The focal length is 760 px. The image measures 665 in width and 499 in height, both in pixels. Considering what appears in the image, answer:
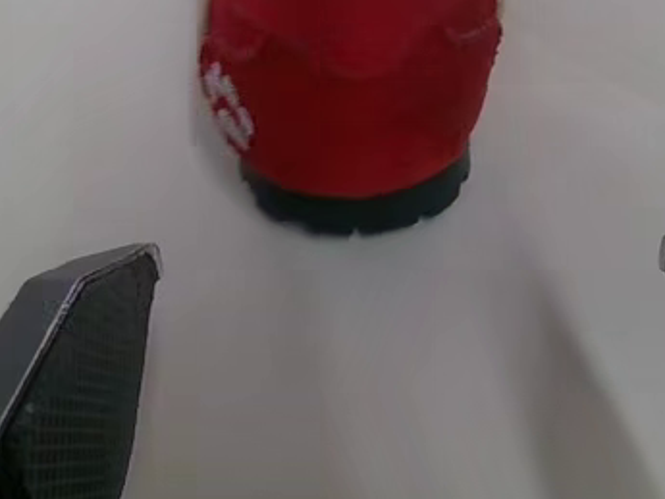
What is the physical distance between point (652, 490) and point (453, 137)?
0.230 feet

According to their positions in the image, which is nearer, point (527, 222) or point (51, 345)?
point (51, 345)

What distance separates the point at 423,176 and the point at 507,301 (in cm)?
2.9

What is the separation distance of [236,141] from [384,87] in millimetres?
33

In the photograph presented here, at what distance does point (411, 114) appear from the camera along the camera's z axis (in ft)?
0.443

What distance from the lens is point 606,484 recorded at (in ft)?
0.395

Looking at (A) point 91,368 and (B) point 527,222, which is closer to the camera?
(A) point 91,368

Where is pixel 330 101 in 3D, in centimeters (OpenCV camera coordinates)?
(0.0, -2.6, 13.1)

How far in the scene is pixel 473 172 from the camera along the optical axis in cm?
15.8

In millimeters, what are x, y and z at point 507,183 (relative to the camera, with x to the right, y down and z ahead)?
(36, -14, 156)

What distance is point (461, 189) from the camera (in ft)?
0.509

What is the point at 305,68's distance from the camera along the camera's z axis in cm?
12.7

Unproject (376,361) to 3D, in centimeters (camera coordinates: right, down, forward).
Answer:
(0.8, 2.0, 13.4)

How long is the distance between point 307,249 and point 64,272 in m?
0.069

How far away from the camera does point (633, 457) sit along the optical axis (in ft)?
0.403

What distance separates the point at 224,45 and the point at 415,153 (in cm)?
4.0

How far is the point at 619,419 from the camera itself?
0.127 m

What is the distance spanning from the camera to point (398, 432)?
0.127m

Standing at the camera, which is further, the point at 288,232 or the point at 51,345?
the point at 288,232

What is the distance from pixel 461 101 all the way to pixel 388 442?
6.2 centimetres

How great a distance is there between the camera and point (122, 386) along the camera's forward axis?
0.085m
